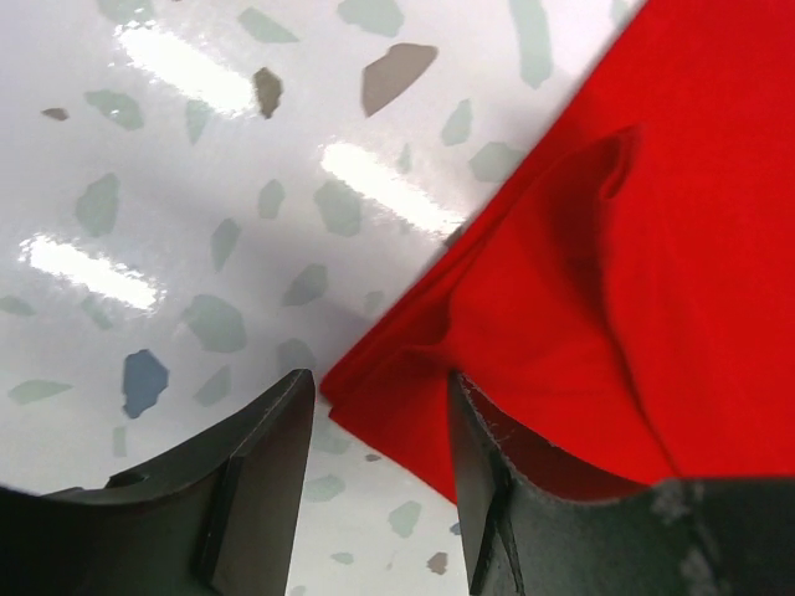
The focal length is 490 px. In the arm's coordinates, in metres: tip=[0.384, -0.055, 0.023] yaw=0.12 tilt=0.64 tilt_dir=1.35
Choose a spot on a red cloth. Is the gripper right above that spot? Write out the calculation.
Red cloth: at (614, 297)
Spot straight below the gripper: (372, 368)
Error right in the image ~ 0.082 m
Error up in the image ~ 0.022 m
Image right, in the arm's axes = (cos(yaw), sin(yaw)) = (cos(0.12), sin(0.12)) = (0.993, 0.120)
Image up, in the arm's axes = (-sin(yaw), cos(yaw)) = (-0.120, 0.993)
Move = error right * image right + error up * image up = 0.082 * (0.993, 0.120) + 0.022 * (-0.120, 0.993) = (0.079, 0.032) m
Goal = tip + move = (0.384, -0.055) + (0.079, 0.032) = (0.463, -0.023) m
Length of the move = sqrt(0.079**2 + 0.032**2) = 0.085 m
Lined up (within 0.02 m)? 0.085 >= 0.02, so no
